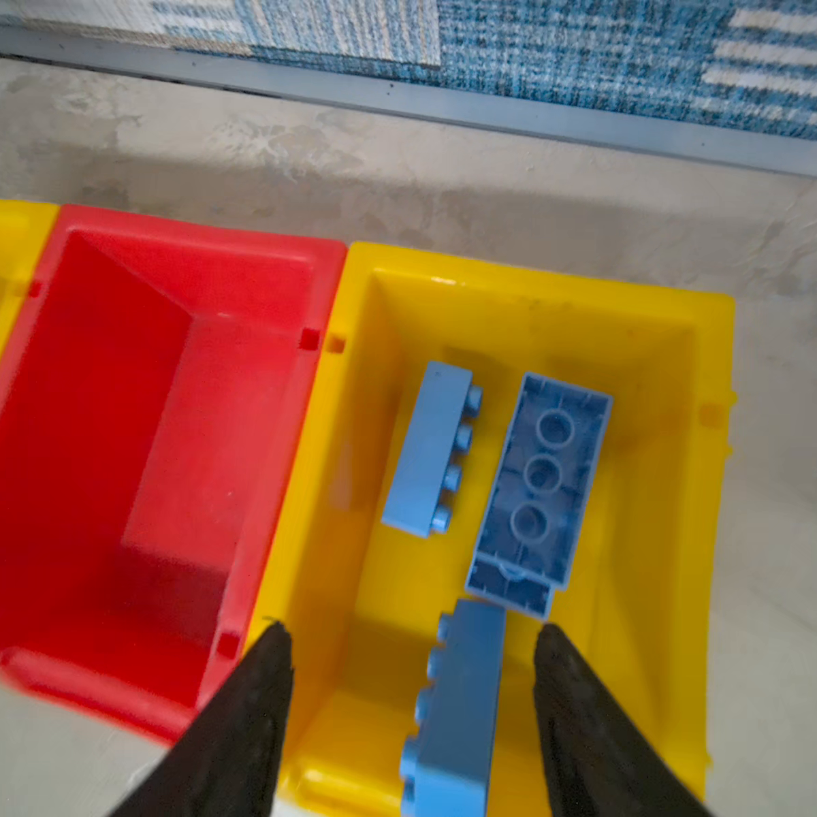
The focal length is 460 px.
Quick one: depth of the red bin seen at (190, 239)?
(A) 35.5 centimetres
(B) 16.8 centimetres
(B) 16.8 centimetres
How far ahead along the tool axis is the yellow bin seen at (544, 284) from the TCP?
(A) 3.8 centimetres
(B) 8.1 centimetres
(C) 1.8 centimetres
(B) 8.1 centimetres
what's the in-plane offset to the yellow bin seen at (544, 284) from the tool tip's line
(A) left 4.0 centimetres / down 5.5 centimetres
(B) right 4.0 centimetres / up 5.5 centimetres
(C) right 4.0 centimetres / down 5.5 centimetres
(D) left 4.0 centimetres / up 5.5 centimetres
(B) right 4.0 centimetres / up 5.5 centimetres
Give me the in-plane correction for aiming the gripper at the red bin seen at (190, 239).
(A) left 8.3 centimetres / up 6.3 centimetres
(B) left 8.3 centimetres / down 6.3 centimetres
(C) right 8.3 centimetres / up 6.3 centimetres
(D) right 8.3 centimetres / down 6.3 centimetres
(A) left 8.3 centimetres / up 6.3 centimetres
